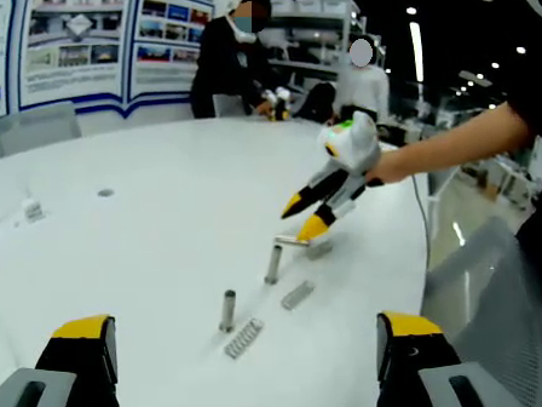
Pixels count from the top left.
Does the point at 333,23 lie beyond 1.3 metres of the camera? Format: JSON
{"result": true}
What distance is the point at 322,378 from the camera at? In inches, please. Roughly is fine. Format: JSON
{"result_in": 8}
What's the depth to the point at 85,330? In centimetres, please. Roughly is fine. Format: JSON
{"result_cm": 7}
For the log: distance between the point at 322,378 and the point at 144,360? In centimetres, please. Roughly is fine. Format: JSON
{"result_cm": 18}
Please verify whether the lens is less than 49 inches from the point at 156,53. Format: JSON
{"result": false}
